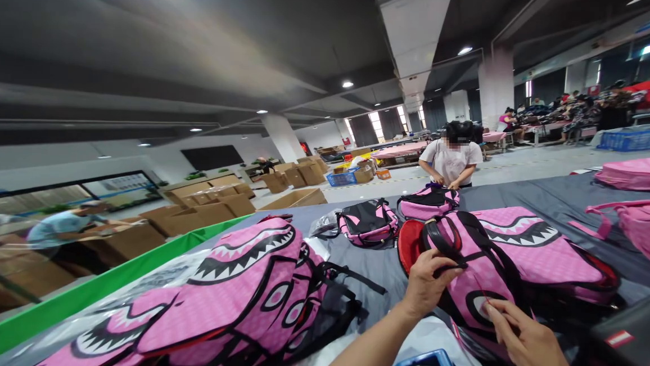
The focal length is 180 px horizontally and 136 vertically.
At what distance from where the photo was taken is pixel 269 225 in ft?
2.779

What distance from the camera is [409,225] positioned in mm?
490

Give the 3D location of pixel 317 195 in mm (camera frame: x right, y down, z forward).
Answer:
(-91, 256, 2837)

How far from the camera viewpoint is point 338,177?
5.083 meters

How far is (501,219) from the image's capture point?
0.637m

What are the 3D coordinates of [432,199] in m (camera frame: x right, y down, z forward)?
(0.725, 0.153, 1.071)

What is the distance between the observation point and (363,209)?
1.272 m

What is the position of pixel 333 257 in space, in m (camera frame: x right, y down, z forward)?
(0.054, 0.555, 1.036)

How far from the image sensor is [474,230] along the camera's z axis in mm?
333

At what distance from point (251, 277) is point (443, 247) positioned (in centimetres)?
56.8

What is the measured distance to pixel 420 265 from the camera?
0.989 feet

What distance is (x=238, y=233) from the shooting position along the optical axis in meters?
0.905

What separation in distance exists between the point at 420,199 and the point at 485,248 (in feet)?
2.982

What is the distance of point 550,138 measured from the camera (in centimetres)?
354.9
